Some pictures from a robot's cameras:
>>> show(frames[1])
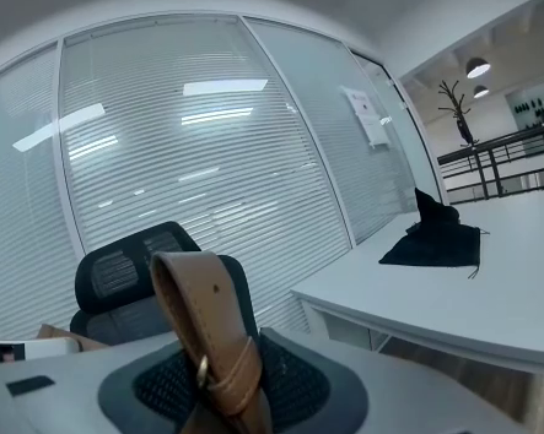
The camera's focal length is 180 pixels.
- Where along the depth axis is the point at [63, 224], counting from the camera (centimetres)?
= 37.4
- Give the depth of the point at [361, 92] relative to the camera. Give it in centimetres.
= 132.9
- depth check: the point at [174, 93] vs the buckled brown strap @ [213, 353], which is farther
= point at [174, 93]
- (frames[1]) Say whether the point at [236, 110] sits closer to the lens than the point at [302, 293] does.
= No.
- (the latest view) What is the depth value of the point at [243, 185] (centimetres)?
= 72.0
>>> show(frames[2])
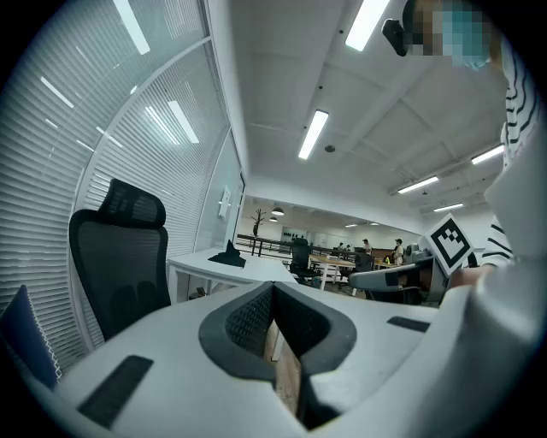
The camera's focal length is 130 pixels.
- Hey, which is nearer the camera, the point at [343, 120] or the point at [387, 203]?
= point at [343, 120]
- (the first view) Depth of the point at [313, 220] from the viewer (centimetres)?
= 86.0
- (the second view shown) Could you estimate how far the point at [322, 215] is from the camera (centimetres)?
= 482.2
